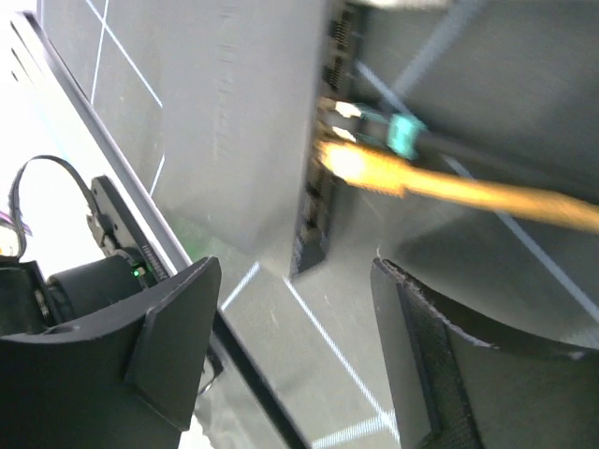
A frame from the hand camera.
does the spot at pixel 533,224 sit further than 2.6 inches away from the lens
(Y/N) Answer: Y
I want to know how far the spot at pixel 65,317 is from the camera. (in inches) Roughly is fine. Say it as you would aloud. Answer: ten inches
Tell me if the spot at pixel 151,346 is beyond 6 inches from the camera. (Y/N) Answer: N
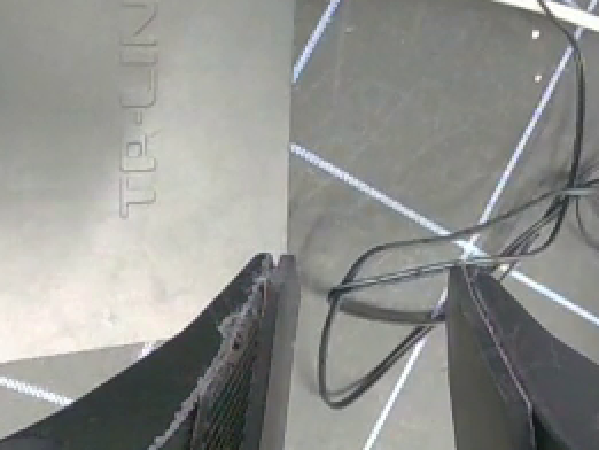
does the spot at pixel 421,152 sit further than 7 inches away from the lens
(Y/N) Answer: Y
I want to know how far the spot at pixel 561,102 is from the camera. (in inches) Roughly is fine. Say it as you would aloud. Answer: fourteen inches
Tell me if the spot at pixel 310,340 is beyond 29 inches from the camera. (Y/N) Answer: N
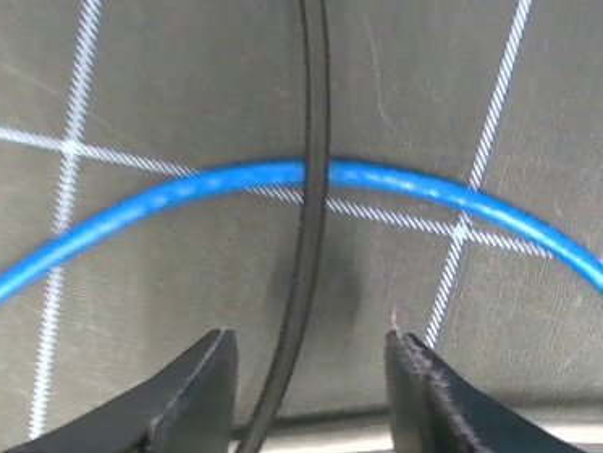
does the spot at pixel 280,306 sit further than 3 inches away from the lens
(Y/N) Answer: Y
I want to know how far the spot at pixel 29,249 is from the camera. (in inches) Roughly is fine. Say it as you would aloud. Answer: seven inches
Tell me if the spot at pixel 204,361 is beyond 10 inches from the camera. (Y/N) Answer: N
